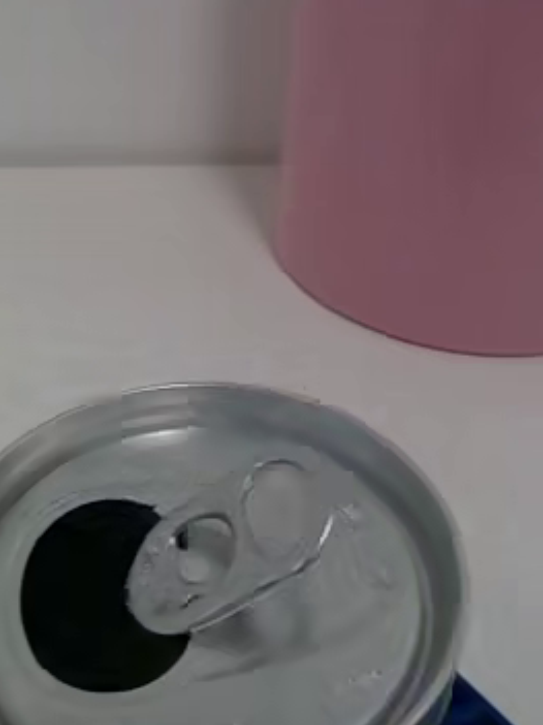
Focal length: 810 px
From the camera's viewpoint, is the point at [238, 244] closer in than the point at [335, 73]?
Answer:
No
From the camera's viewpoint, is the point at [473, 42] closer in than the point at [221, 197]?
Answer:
Yes
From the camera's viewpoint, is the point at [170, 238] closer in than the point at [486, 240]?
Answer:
No
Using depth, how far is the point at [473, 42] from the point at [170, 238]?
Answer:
16.3 cm
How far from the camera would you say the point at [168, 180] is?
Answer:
40.8 cm
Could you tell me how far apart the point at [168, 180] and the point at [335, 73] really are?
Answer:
14.9 cm
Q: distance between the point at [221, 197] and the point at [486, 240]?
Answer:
15.9 cm
